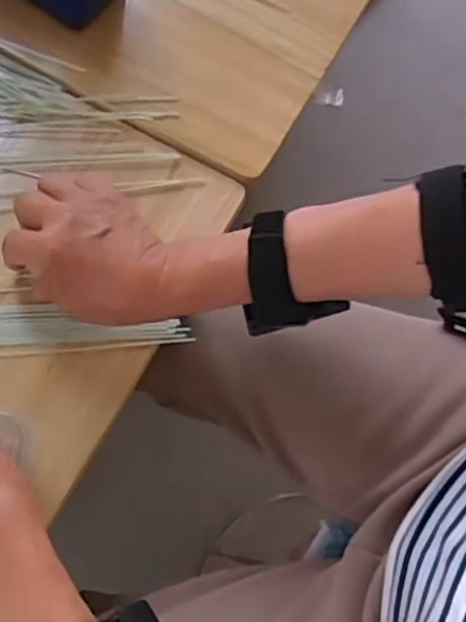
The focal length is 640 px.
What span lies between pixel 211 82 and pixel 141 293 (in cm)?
24.0

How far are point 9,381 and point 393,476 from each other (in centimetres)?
27.8

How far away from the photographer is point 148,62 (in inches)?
21.87

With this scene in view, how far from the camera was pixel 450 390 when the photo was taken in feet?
1.528

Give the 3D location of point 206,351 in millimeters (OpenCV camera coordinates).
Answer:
(-23, 34, 511)

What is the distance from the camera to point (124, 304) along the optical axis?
404 mm

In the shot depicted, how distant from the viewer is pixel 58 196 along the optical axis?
0.432 meters

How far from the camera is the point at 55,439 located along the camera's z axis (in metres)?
0.424

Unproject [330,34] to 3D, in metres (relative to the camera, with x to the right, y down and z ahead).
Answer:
(0.079, -0.234, 0.596)

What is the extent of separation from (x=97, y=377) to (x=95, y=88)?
0.245 metres

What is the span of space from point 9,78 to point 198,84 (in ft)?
0.519

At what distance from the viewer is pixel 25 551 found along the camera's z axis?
0.999ft

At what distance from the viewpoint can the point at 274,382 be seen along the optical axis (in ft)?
1.684

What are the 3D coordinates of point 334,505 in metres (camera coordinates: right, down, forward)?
(0.077, 0.154, 0.502)

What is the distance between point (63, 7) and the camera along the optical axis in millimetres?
562

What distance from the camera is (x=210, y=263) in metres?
0.391
